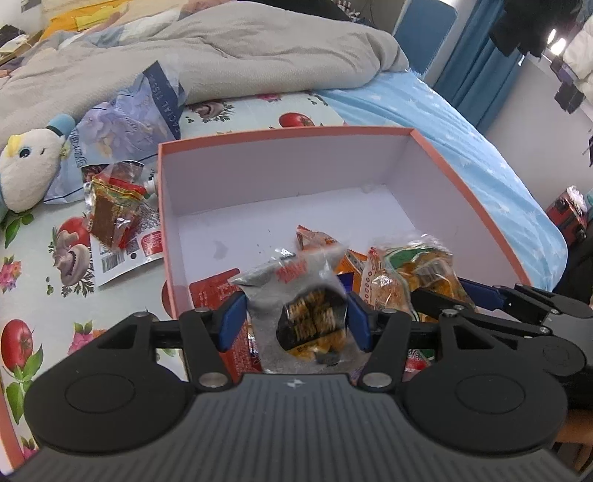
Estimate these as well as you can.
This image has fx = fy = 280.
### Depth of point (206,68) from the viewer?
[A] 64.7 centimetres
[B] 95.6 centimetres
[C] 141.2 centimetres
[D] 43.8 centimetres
D

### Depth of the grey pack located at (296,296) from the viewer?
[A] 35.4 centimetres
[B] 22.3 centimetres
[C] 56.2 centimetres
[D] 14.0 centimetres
D

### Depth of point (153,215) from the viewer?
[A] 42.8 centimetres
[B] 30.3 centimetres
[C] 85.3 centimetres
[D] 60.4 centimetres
B

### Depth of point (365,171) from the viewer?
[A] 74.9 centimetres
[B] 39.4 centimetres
B

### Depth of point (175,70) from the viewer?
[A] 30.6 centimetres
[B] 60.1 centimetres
A

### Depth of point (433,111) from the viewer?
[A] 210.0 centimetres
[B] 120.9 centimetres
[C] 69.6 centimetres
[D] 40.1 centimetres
C

